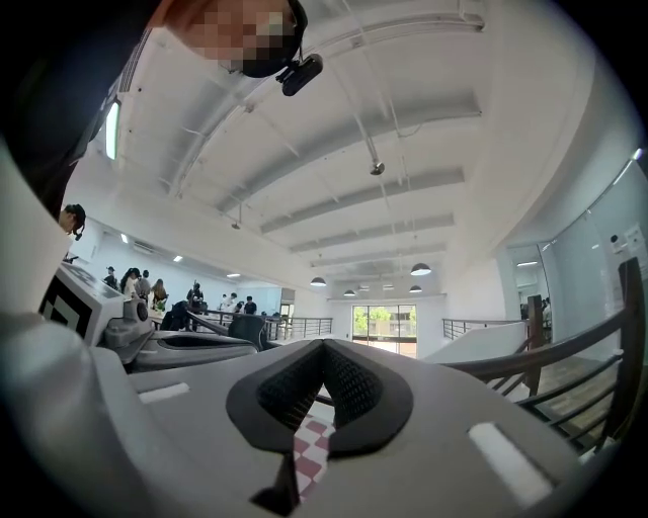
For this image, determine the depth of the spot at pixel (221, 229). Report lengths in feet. 12.4
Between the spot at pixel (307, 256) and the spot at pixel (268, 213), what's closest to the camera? spot at pixel (268, 213)
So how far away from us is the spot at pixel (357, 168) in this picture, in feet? 8.2
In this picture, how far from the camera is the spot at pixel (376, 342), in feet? 16.8
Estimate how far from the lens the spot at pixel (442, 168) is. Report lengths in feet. 7.2
